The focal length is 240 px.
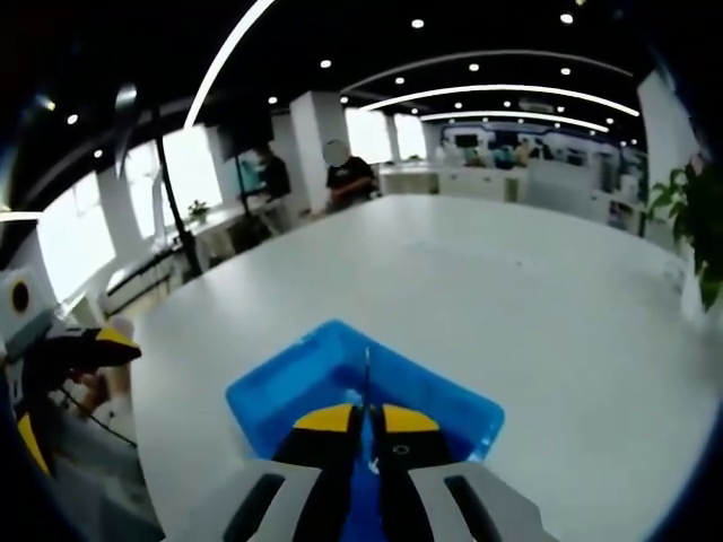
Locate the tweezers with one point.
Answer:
(366, 377)

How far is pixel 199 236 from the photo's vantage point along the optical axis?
1.640 meters

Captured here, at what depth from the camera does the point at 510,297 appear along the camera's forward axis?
29.1 cm

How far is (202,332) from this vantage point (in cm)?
32.4

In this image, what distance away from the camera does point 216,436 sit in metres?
0.166

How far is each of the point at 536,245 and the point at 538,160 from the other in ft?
3.676

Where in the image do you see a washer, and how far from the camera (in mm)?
(398, 448), 70 mm

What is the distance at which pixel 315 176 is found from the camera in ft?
11.338

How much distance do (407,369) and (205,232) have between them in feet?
6.968

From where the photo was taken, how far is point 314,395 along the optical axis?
20.6 centimetres

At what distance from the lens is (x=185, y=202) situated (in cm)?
274.2

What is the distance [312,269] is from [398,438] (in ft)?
1.371

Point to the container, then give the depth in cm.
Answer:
[306, 377], 21.0 cm

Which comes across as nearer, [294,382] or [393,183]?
[294,382]

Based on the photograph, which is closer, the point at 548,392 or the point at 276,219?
the point at 548,392

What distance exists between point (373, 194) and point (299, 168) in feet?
7.812

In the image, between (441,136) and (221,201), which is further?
(441,136)

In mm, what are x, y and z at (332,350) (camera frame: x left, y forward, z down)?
(32, 225, 60)

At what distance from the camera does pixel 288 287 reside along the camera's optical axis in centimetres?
41.4

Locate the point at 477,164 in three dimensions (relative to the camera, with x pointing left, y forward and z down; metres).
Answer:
(-2.213, 3.898, -2.467)
